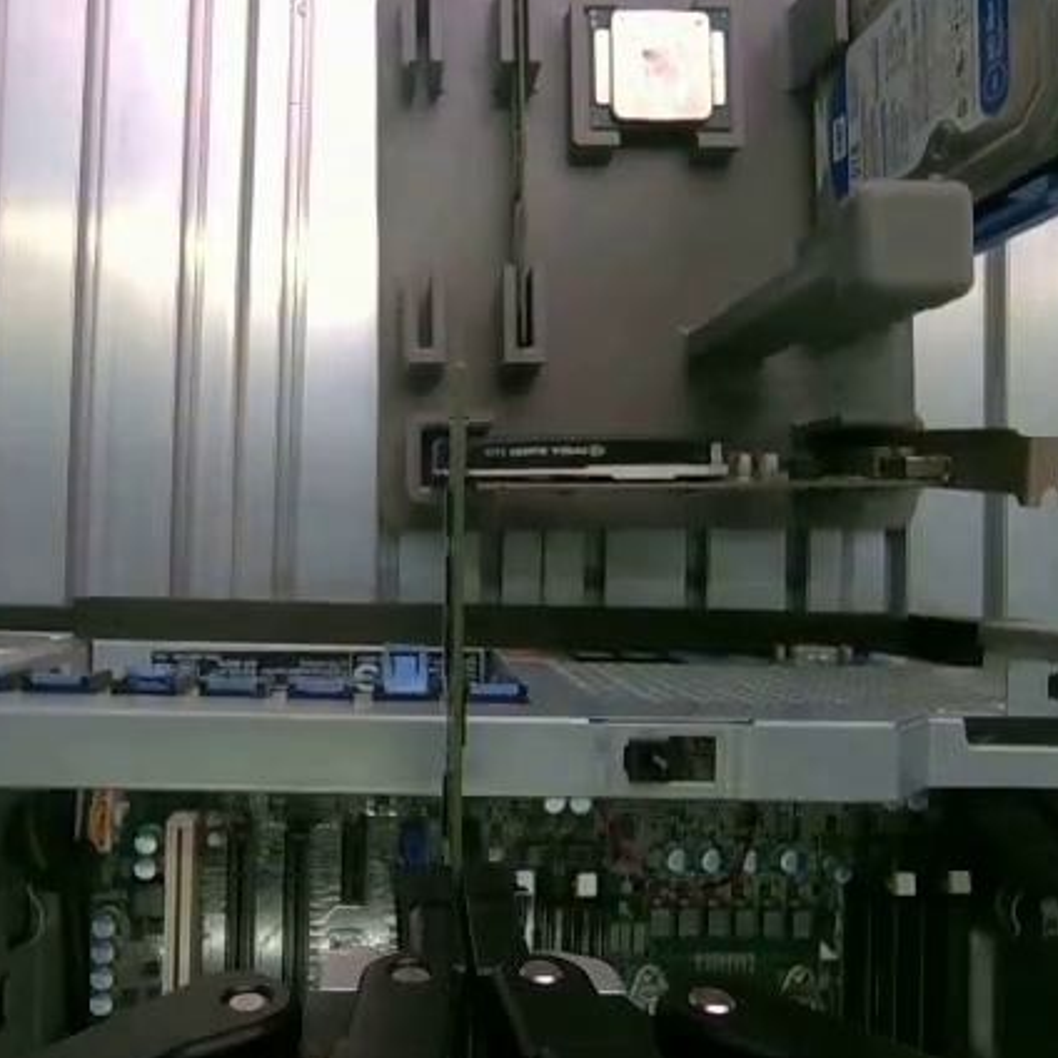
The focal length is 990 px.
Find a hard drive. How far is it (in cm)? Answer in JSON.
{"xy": [1016, 41], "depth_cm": 25.7}
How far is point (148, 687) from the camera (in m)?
0.227
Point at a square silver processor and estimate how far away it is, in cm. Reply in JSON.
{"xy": [662, 48], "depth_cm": 36.4}
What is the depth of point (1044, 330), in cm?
39.2
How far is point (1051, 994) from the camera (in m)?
0.323
